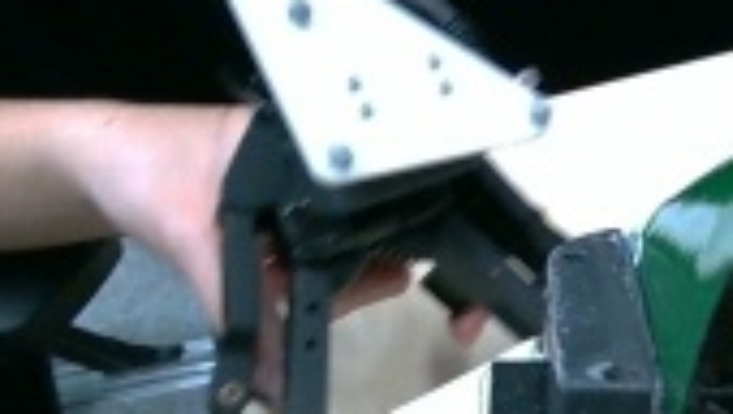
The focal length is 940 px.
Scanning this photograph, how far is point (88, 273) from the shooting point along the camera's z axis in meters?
0.430

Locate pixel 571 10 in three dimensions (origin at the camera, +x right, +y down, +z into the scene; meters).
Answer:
(0.219, -0.209, 0.981)

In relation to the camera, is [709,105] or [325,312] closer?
[325,312]

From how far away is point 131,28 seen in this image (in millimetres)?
1146

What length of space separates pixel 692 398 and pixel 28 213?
1.109 ft

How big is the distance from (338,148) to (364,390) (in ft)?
0.614

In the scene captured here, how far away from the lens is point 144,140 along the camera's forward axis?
12.62 inches

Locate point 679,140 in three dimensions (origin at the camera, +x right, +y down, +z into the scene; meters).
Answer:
(0.156, -0.034, 0.453)

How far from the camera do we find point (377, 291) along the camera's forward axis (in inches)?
12.26

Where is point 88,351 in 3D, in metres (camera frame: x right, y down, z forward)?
(-0.404, 0.217, 1.484)

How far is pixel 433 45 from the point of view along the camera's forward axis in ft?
0.743

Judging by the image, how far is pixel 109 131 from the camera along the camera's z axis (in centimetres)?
33.2

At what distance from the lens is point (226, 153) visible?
0.299 metres

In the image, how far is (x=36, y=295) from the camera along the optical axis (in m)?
0.415

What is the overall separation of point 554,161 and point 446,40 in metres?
0.257

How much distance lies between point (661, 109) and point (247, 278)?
29.4 cm

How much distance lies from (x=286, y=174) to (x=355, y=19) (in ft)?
0.184

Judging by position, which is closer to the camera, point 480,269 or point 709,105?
point 480,269

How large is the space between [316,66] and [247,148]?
49mm

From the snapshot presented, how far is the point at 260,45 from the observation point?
0.742 feet
